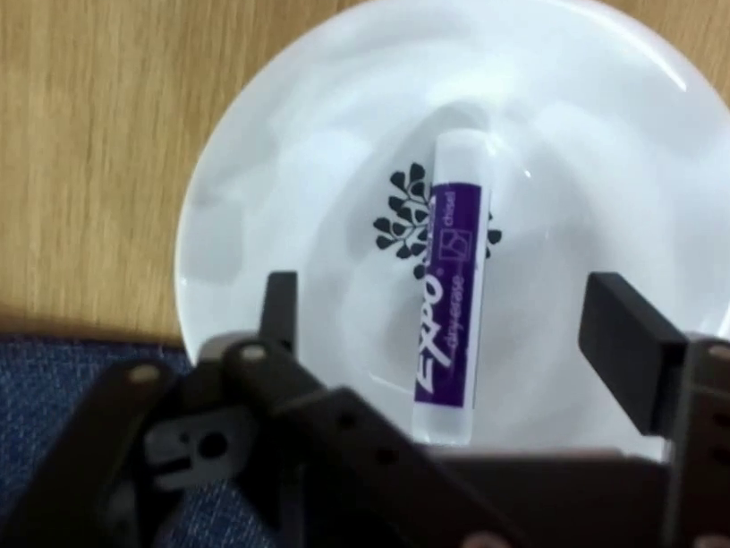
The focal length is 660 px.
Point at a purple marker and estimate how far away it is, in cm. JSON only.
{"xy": [445, 346], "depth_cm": 16.8}
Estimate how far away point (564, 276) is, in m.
0.214
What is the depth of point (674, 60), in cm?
14.7
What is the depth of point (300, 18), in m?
0.207
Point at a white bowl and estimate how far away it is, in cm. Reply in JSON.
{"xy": [510, 59], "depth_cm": 16.9}
